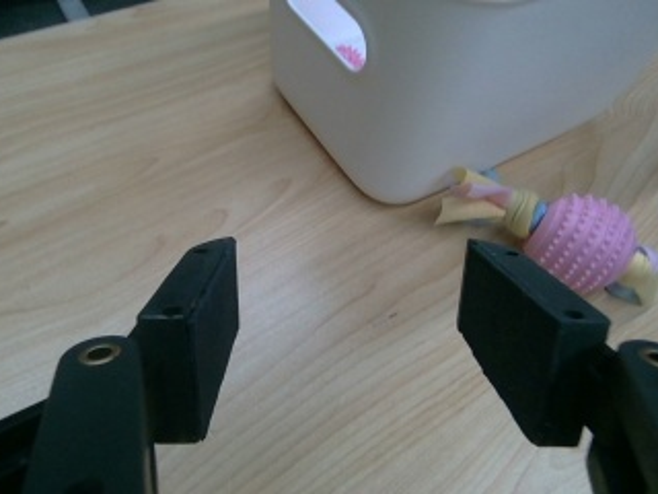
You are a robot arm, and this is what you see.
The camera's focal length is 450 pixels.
Prompt: how about point [601, 418], is it farther than 13 centimetres from the camera
Answer yes or no.
Response: no

Prompt: Check whether point [309, 200] lies at a greater depth than point [436, 433]. Answer yes or no.
Response: yes

Prompt: How far is the pink spiky ball toy at pixel [580, 241] from me, looking through this camera? No need to be exact. Write numbers in words.
Response: twenty-five centimetres

